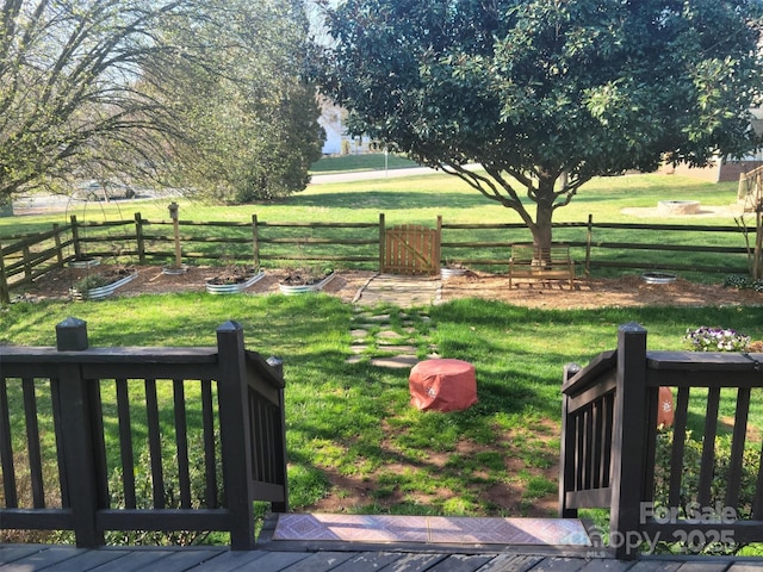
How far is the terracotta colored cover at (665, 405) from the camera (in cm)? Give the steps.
Opposite edges: (667, 387), (665, 428)
Actual size ≈ 35.6 cm
Size in pixels = √((667 − 665)² + (428 − 387)²) = 41 px
Focal length ≈ 630 px
Distance from the camera = focal length × actual size / size in pixels = 630 × 35.6 / 41 = 547.0 cm
